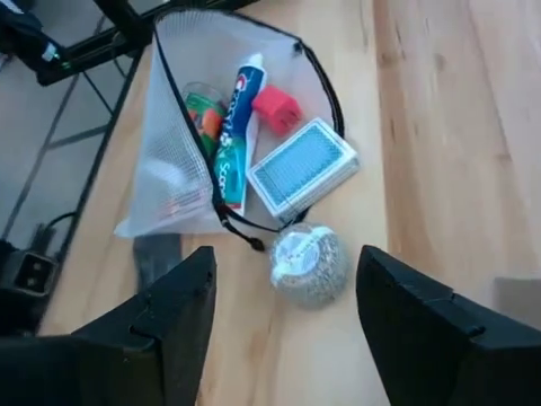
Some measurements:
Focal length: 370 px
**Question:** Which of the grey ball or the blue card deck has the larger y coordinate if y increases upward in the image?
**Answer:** The blue card deck

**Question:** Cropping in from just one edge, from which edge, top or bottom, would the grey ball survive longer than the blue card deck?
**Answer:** Top

